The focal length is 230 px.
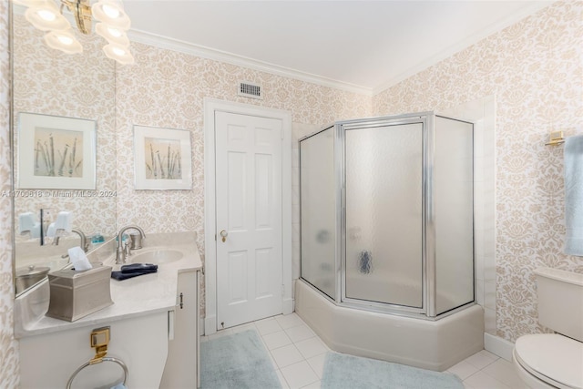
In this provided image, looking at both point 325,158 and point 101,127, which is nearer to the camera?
point 101,127

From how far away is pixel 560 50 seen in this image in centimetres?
153

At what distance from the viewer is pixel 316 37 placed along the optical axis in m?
1.98

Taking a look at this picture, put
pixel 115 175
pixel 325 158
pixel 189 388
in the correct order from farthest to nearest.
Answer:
pixel 325 158 > pixel 115 175 > pixel 189 388

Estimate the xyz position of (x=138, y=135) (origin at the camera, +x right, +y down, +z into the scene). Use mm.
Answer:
(-1242, -482, 1907)

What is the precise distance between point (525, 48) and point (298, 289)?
8.95 feet

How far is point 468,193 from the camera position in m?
1.97

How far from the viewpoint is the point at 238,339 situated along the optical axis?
6.79 ft

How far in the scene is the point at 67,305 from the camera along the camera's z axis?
2.76 feet

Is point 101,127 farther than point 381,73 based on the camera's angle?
No

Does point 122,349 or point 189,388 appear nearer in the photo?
point 122,349

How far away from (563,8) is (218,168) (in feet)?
8.90

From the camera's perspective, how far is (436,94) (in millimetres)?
2270

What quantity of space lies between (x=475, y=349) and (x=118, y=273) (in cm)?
259

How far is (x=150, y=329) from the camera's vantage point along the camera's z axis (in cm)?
96

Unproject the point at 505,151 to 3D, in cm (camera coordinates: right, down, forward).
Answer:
(163, -33, 179)

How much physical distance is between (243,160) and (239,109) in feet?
1.62

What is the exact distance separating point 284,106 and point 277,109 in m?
0.10

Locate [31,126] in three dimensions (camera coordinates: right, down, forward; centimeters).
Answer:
(-108, -28, 97)

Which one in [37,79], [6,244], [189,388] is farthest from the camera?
[189,388]

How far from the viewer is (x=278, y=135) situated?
2455 mm

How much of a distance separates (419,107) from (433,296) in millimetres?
1819

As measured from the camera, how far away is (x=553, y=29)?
1556mm
